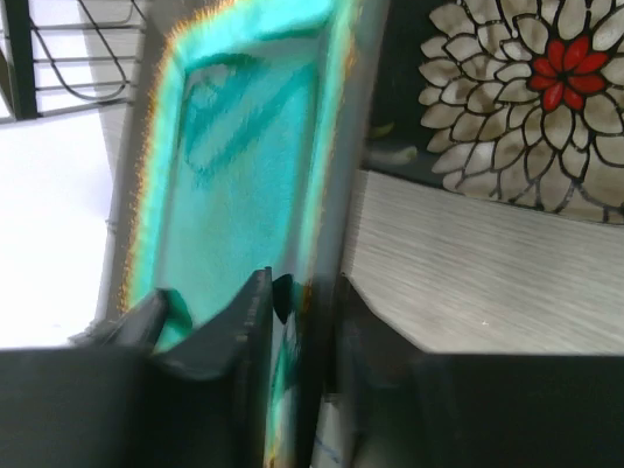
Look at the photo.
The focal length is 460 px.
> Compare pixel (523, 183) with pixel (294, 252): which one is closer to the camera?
pixel (294, 252)
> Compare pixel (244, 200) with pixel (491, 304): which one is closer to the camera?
pixel (244, 200)
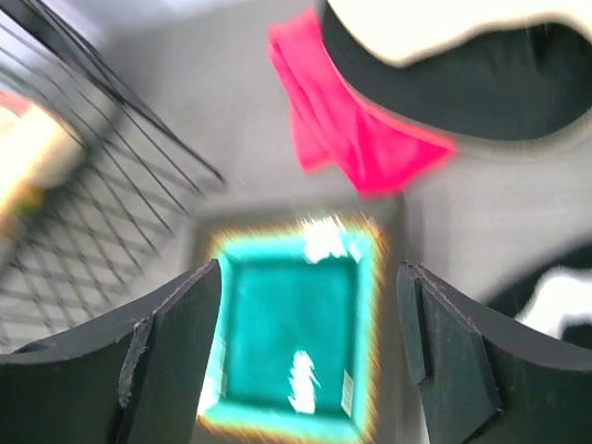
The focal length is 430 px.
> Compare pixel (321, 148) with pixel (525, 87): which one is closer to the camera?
pixel (525, 87)
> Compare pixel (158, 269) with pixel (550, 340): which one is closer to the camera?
pixel (550, 340)
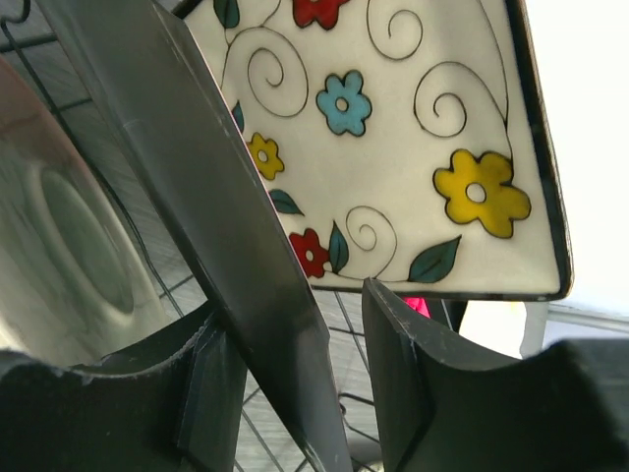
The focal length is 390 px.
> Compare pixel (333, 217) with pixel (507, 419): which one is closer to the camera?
pixel (507, 419)
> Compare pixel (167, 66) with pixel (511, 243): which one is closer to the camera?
pixel (167, 66)
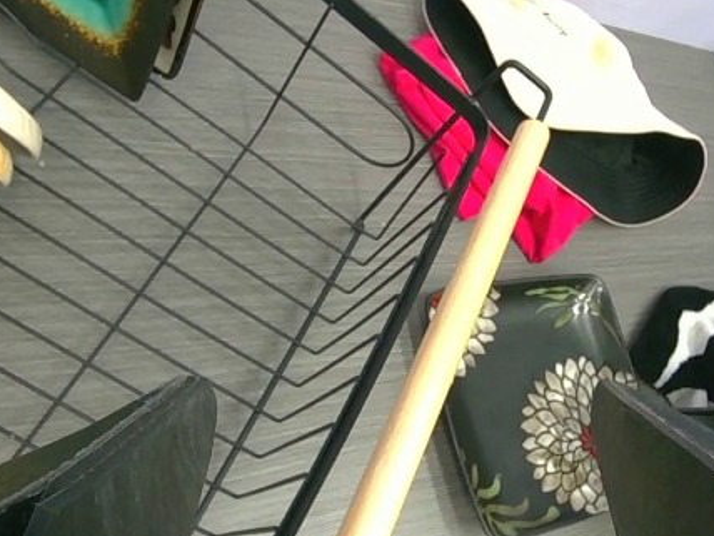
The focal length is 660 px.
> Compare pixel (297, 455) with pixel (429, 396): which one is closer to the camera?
pixel (429, 396)
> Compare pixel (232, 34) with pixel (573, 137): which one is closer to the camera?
pixel (232, 34)
